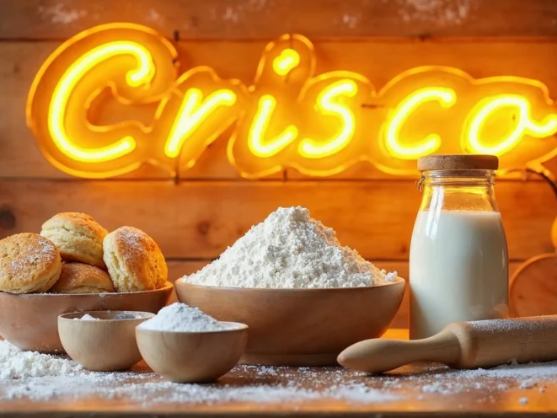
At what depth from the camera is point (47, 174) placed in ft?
6.69

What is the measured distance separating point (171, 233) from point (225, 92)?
36 cm

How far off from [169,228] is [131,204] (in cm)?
11

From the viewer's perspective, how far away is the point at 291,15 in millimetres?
2003

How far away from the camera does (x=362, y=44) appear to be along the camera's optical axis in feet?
6.54

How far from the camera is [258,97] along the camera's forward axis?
196 cm

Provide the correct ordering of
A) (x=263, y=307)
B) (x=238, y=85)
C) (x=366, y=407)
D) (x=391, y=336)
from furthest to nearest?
(x=238, y=85) > (x=391, y=336) > (x=263, y=307) > (x=366, y=407)

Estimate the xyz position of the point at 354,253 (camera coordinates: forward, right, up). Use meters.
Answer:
(1.30, 0.12, -0.07)

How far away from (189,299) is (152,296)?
80mm

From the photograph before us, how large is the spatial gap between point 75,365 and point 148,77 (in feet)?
3.14

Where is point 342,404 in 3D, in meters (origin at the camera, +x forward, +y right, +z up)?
(0.95, 0.07, -0.22)

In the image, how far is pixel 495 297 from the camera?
1.26 meters

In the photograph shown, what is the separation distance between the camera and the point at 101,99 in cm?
200

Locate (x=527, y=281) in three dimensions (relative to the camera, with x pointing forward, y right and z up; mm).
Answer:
(1851, 544, -159)

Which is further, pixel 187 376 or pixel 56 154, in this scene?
pixel 56 154

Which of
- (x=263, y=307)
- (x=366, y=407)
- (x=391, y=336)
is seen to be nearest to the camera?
(x=366, y=407)

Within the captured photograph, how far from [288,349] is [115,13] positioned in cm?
114

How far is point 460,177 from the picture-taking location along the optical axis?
1.27 metres

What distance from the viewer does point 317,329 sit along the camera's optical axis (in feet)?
3.83

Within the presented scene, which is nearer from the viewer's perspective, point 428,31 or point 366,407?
point 366,407

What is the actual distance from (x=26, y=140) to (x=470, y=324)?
1.29 m

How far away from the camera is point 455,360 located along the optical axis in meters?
1.13

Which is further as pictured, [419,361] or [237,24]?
[237,24]
